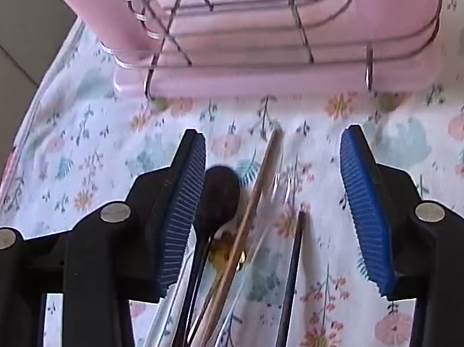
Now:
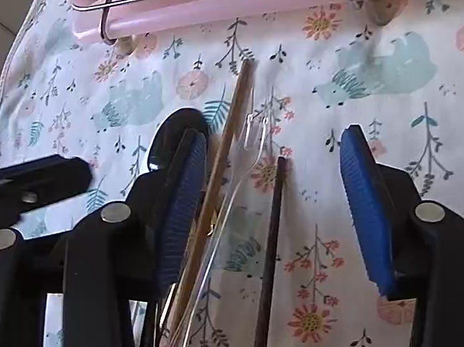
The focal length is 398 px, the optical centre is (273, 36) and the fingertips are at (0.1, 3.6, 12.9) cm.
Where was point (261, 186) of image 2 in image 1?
[283, 233]
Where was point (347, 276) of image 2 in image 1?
[352, 306]
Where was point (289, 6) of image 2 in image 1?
[316, 90]
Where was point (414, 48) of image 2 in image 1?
[414, 132]
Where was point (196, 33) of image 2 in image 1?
[231, 102]
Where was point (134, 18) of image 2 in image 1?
[176, 82]
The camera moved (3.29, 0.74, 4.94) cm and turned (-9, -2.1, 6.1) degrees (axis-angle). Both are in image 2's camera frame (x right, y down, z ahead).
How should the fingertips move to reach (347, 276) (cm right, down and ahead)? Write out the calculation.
In image 1: (352, 306)
Lens distortion: too large to triangulate
Depth ≈ 15.8 cm
Right of the camera ≈ 3.5 cm
Down from the camera ≈ 11.2 cm
Offset = (right, down, depth) - fingertips = (3.5, 11.2, 15.8) - (0.1, 3.6, 12.9) = (3.4, 7.6, 2.9) cm
Between the fingers? no
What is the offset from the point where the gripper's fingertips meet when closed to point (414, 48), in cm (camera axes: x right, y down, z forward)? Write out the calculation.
In image 1: (414, 132)
Lens distortion: too large to triangulate
Depth ≈ 20.6 cm
Right of the camera ≈ 7.7 cm
Down from the camera ≈ 0.7 cm
Offset = (right, down, depth) - fingertips = (7.7, 0.7, 20.6) - (0.1, 3.6, 12.9) = (7.6, -2.9, 7.7) cm
Between the fingers? no
